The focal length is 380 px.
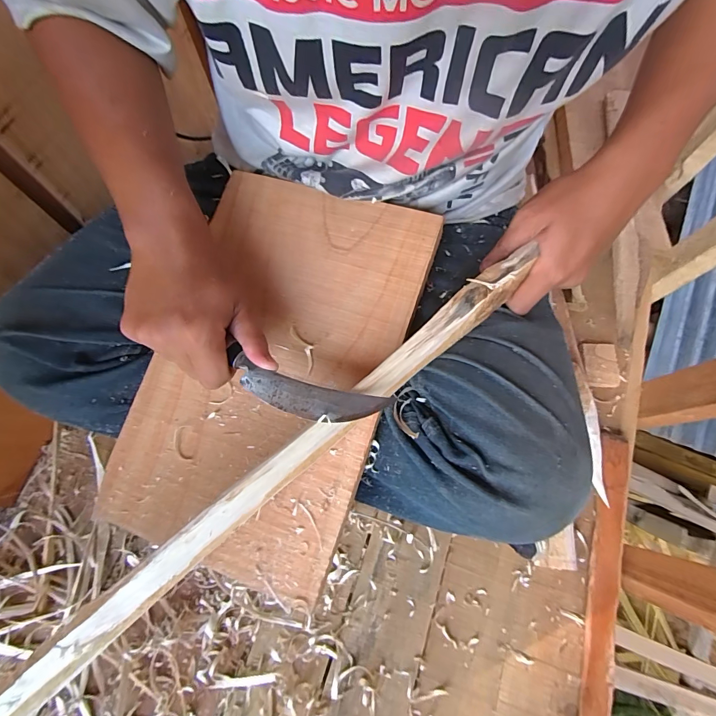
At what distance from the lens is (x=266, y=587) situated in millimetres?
289

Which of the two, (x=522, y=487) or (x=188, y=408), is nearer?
(x=522, y=487)

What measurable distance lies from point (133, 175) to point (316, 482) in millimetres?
262

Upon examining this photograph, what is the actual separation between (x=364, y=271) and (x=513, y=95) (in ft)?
0.516

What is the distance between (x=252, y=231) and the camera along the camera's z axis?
0.345m

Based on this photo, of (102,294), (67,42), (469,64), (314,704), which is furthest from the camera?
(314,704)

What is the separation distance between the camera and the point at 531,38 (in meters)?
0.209

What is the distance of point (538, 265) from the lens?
0.302 metres

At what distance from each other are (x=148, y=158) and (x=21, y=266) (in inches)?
9.33

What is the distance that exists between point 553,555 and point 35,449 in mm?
623

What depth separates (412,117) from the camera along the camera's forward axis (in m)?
0.273

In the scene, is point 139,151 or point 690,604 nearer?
point 139,151

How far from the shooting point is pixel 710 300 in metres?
1.253

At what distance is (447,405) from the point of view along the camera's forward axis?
28.3cm

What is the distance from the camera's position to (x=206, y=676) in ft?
1.356

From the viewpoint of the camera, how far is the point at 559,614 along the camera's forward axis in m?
0.422

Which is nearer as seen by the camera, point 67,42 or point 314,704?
point 67,42

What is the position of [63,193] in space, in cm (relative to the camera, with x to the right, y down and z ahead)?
(-31.8, -17.9, 41.6)

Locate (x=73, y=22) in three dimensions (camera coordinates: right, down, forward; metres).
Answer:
(-0.192, -0.226, 0.258)

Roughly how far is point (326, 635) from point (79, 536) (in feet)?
1.009

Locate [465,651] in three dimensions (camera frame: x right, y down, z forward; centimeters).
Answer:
(11.7, 31.8, 41.5)

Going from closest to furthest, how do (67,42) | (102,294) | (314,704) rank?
(67,42), (102,294), (314,704)

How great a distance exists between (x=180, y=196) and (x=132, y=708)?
514mm
